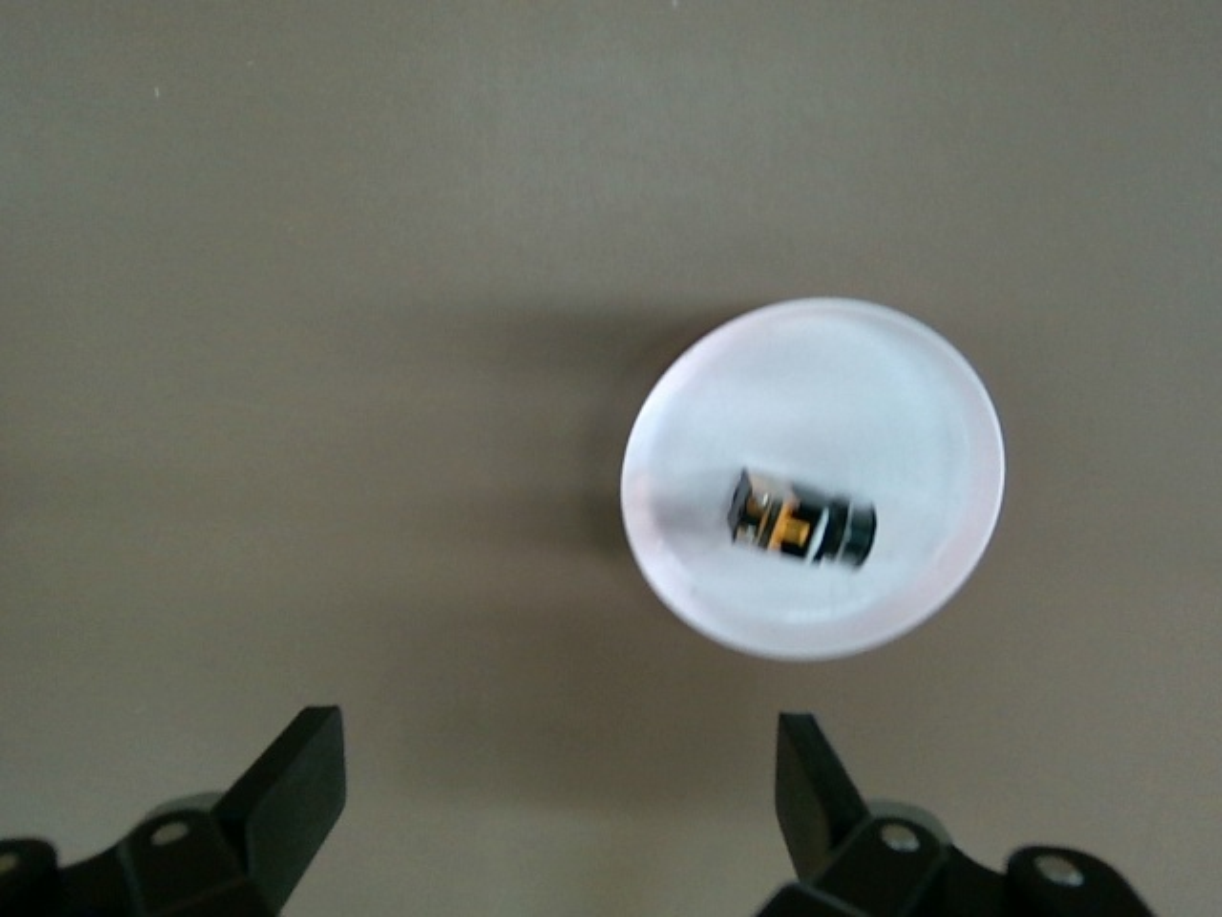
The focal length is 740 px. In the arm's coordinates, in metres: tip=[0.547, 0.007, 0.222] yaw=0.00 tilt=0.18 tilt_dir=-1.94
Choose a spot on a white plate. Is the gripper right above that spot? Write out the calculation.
White plate: pixel (837, 396)
Where the gripper would land: (618, 454)
Offset right in the picture ≈ 0.108 m
Offset up in the picture ≈ 0.032 m
Picture right, in the arm's axes = (cos(yaw), sin(yaw)) = (cos(0.00), sin(0.00)) = (1.000, 0.000)
Picture up, in the arm's axes = (-sin(yaw), cos(yaw)) = (0.000, 1.000)
Move = offset right × picture right + offset up × picture up = 0.108 × (1.000, 0.000) + 0.032 × (0.000, 1.000) = (0.108, 0.032) m
Goal = tip + move = (0.547, 0.007) + (0.108, 0.032) = (0.655, 0.039) m
Length of the move = √(0.108² + 0.032²) = 0.113 m
Lined up (within 0.02 m)? 0.113 ≥ 0.02, so no
